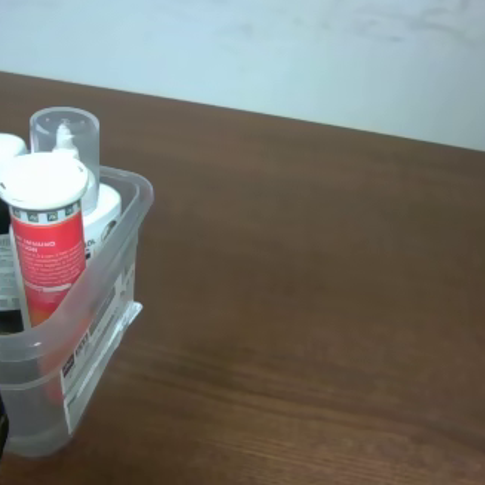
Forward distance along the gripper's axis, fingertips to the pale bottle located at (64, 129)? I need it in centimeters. 14.0 cm
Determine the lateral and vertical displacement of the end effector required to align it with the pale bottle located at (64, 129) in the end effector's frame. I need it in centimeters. 7.6 cm left and 2.2 cm up
